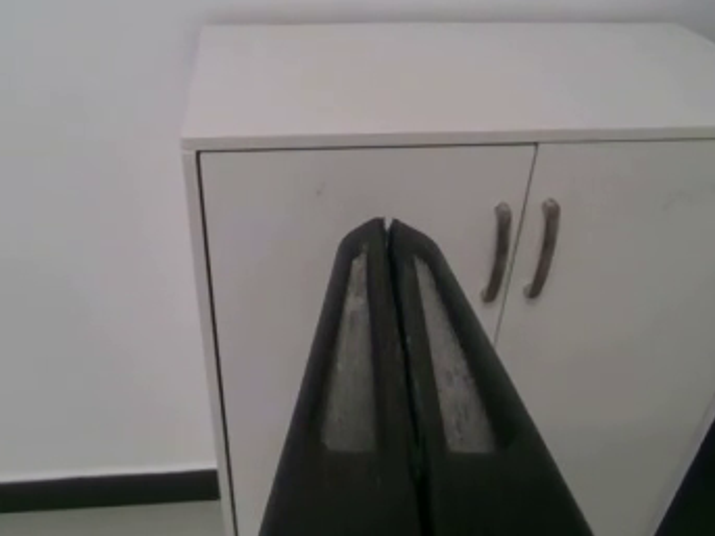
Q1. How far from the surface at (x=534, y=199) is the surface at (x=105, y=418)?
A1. Approximately 67.4 centimetres.

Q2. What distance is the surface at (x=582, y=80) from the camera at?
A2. Approximately 54.0 centimetres.

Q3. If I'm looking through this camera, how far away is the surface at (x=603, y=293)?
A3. Approximately 56.0 centimetres.

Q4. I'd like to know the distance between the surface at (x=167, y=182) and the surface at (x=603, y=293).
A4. Approximately 44.5 centimetres.

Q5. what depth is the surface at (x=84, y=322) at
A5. Approximately 81.0 centimetres.

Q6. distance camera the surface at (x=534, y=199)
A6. Approximately 49.7 centimetres.

